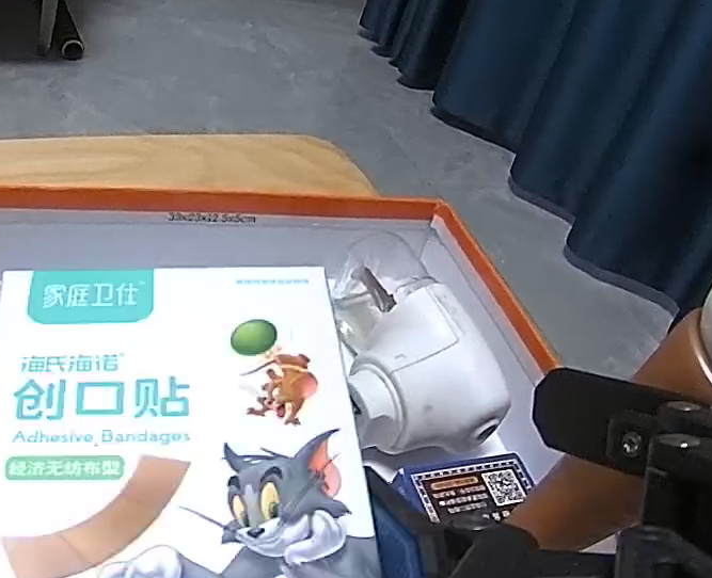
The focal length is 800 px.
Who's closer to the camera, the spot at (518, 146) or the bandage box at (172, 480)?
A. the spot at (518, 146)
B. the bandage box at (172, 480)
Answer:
B.
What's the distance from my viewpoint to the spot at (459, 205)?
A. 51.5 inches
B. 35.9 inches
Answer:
A.
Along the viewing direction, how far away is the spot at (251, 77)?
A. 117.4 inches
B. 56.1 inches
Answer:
B.
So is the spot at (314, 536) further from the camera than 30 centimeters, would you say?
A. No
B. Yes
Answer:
A.
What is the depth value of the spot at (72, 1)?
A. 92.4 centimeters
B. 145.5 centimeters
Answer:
B.
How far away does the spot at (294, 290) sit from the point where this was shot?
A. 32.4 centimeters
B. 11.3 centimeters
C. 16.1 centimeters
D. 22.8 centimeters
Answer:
C.
